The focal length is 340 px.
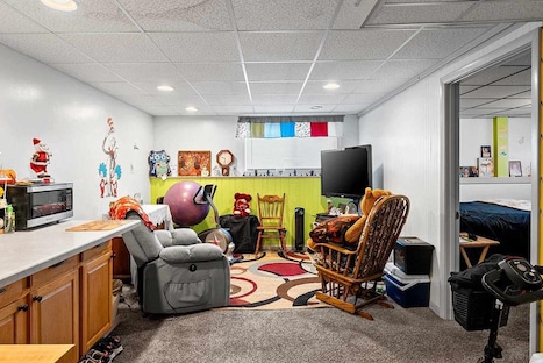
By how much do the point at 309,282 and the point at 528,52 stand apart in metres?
3.11

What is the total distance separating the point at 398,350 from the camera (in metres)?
2.57

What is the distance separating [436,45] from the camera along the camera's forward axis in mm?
2603

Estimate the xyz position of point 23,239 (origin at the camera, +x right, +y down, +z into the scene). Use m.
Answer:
(-1.57, 0.36, 2.16)

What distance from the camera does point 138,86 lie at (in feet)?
12.7

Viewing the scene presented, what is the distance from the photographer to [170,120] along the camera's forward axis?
5.99m

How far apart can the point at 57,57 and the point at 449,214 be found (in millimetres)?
3745

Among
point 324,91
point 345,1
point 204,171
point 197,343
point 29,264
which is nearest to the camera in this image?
point 29,264

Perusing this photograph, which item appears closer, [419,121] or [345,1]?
[345,1]

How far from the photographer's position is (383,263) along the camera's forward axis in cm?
324

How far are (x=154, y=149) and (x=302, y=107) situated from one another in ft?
9.02

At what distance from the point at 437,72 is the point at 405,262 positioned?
1.86m

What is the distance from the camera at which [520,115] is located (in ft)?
20.8

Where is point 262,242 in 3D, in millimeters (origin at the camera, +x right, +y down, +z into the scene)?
(-159, 1034, 5838)

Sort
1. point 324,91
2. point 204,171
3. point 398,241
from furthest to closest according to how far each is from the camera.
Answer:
1. point 204,171
2. point 324,91
3. point 398,241

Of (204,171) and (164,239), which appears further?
(204,171)

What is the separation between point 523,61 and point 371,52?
1.48 m

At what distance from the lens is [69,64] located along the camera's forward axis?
3028mm

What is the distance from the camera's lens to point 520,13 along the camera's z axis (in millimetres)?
1846

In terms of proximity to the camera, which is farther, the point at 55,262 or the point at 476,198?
the point at 476,198

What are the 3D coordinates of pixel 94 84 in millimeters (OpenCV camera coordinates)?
(-1988, -1100, 3737)

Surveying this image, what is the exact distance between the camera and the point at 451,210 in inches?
123

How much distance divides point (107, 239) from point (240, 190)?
375 centimetres
